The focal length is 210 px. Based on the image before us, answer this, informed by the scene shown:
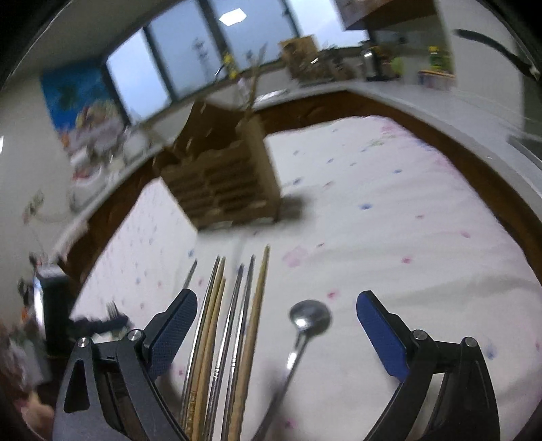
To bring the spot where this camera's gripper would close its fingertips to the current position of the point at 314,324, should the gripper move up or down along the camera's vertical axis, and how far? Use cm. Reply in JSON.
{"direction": "down", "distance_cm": 4.3}

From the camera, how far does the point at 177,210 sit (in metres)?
0.414

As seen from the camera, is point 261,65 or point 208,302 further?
point 261,65

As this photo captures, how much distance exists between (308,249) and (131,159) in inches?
71.90

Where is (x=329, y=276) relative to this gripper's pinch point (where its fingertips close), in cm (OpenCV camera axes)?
(5.2, 0.7, 6.6)

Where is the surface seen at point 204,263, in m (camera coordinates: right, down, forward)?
(-0.095, 0.041, 0.267)

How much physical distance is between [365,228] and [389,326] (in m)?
0.164

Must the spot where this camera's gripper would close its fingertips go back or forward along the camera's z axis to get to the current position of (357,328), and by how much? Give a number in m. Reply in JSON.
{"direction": "forward", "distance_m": 0.020}

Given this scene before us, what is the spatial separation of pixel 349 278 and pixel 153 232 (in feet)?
1.247

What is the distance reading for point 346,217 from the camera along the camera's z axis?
247 millimetres

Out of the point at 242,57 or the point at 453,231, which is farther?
the point at 242,57

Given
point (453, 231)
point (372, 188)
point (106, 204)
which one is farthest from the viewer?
point (106, 204)

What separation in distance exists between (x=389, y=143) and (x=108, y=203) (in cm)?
134.3

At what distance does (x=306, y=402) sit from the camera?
117mm

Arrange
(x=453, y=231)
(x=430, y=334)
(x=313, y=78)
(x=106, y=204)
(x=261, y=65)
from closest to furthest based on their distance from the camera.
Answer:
(x=430, y=334) → (x=453, y=231) → (x=106, y=204) → (x=313, y=78) → (x=261, y=65)

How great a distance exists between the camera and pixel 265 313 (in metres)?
0.187

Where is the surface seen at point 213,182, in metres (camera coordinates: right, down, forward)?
(-0.079, -0.064, 0.257)

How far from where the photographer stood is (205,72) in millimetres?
1441

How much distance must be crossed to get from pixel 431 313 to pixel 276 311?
143mm

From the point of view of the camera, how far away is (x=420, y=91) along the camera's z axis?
52.6 cm

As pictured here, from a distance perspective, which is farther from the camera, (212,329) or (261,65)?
(261,65)

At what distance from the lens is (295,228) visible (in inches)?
10.25

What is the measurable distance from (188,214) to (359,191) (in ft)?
0.851

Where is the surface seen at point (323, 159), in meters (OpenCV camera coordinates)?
(0.092, -0.138, 0.372)

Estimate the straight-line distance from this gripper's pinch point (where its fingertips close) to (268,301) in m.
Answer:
0.075

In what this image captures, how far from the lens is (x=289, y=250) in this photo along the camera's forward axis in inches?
9.36

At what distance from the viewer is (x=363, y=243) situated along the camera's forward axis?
0.209 m
